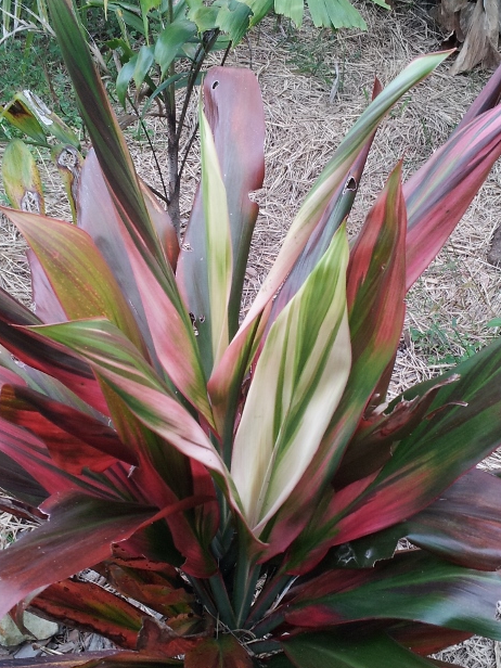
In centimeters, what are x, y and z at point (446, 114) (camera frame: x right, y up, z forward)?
(69, 78, 250)

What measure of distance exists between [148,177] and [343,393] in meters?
1.65

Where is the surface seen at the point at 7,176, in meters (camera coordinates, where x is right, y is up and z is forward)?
(-0.50, 0.33, 1.44)

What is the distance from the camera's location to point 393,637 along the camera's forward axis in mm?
838

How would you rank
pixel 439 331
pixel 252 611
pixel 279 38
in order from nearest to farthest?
1. pixel 252 611
2. pixel 439 331
3. pixel 279 38

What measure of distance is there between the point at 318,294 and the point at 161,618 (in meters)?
0.60

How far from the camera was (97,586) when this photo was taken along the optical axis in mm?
856

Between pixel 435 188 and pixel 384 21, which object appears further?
pixel 384 21

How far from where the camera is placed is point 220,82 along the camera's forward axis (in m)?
1.02

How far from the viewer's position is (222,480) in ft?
2.31

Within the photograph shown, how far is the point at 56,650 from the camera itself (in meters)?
1.12

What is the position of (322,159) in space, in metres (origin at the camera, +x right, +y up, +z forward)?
(0.24, 0.57, 2.31)

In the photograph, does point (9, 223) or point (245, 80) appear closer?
point (245, 80)

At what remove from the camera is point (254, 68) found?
2.67 meters

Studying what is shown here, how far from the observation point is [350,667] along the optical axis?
2.46ft

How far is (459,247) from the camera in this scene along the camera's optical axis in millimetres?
2078

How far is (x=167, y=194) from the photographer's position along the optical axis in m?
1.81

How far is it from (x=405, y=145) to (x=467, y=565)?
6.15 feet

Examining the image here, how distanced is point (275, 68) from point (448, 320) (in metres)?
1.37

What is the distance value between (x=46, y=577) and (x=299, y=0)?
1.08 meters

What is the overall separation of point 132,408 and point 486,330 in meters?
1.40

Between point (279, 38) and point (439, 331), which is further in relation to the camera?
point (279, 38)

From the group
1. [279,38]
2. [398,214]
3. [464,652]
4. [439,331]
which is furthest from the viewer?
[279,38]
